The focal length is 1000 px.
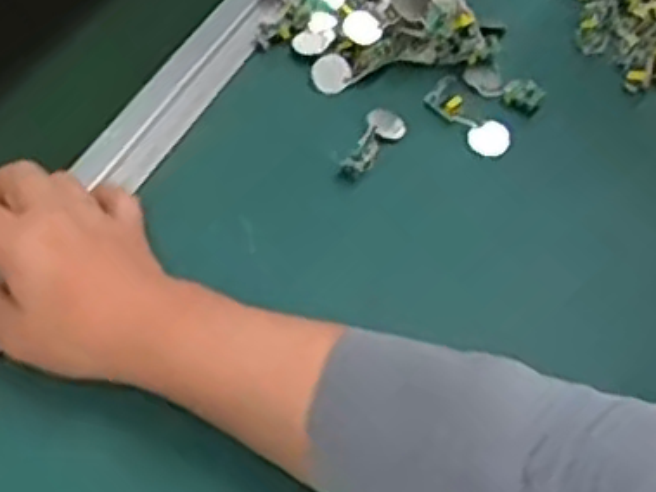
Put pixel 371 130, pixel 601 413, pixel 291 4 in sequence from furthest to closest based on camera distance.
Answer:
pixel 291 4
pixel 371 130
pixel 601 413

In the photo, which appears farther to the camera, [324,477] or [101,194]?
[101,194]

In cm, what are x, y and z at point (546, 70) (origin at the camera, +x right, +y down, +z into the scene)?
(14.5, -11.7, 67.9)

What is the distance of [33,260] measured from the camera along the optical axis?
48.4 centimetres

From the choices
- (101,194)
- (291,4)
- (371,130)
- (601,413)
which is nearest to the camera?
(601,413)

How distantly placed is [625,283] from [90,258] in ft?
1.006

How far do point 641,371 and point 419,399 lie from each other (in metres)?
0.204

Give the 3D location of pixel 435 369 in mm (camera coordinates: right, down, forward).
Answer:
(45, 53, 423)

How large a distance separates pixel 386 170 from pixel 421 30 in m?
0.113

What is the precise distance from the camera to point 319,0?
70.4 cm

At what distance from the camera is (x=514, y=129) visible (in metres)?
0.637

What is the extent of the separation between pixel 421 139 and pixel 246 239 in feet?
0.440

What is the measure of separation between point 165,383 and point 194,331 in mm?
28

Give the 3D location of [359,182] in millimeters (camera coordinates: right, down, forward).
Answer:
(18, -37, 599)

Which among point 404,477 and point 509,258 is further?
point 509,258

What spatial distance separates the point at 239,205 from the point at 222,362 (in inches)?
6.16

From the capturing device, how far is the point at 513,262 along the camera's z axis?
0.589 metres

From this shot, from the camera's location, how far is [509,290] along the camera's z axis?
0.580m

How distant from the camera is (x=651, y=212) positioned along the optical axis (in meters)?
0.607

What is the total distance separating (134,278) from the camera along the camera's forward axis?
484 mm

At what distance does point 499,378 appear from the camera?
412 mm

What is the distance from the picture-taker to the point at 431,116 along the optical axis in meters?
0.638

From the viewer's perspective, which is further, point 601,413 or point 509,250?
point 509,250
